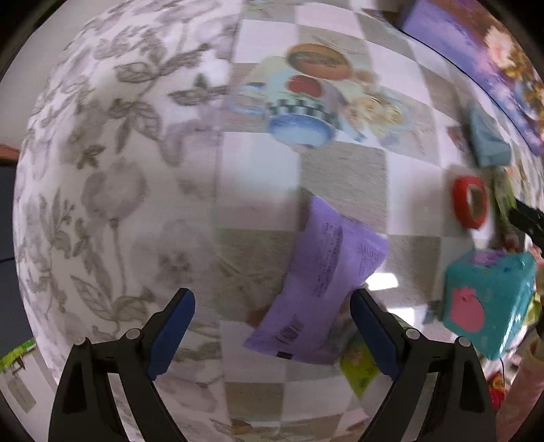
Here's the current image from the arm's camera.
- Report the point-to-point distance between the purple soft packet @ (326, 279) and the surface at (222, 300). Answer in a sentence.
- In the real scene, the purple soft packet @ (326, 279) and the surface at (222, 300) are separated by 1.9 inches, point to point.
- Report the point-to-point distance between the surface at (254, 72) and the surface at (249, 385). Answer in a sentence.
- In the real scene, the surface at (254, 72) and the surface at (249, 385) are separated by 6.5 inches, point to point.
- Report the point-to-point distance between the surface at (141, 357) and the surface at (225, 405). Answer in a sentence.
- In the real scene, the surface at (141, 357) and the surface at (225, 405) are separated by 2.9 inches, point to point.
